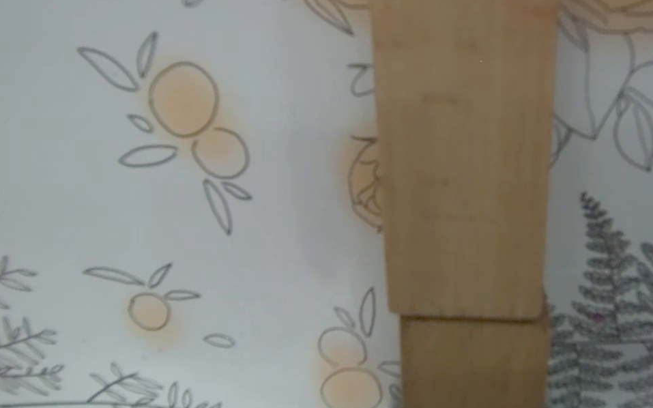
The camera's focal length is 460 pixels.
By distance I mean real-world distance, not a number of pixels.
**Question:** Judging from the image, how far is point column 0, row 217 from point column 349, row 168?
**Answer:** They're about 0.070 m apart.

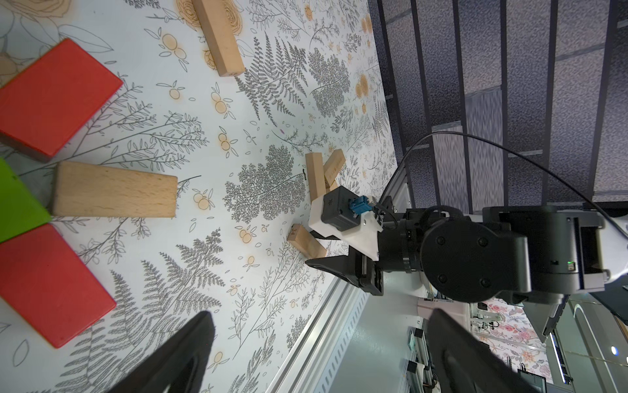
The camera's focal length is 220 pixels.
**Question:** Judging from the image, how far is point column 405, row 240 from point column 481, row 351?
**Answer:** They're about 0.191 m apart.

